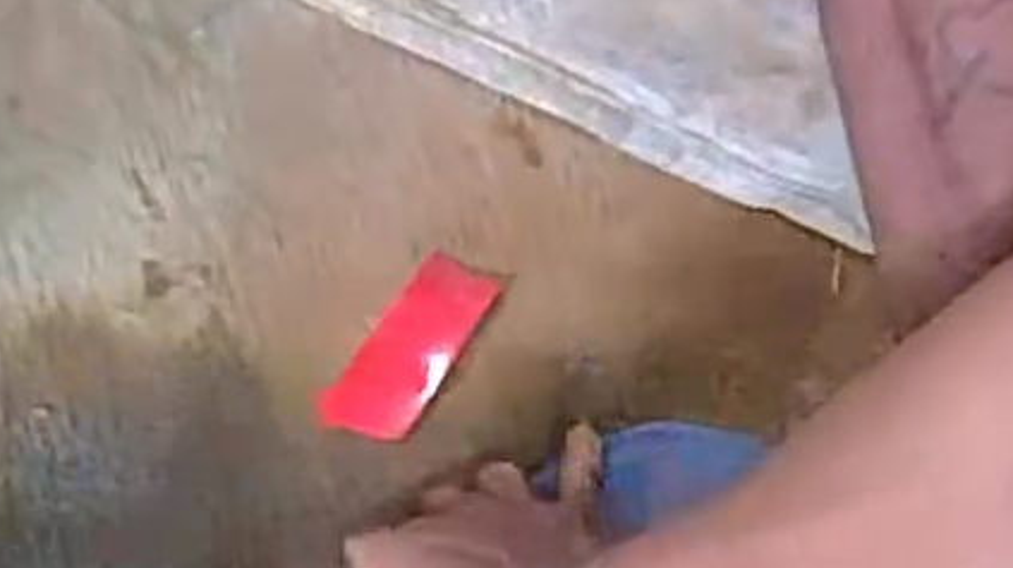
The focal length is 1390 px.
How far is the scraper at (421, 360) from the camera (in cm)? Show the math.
Opposite edges: (474, 268), (351, 435)
True size ≈ 10.4 cm
Apparent size = √((474 − 351)² + (435 − 268)²) = 207 px
Depth = focal length × true size / apparent size = 1390 × 10.4 / 207 = 69.8 cm
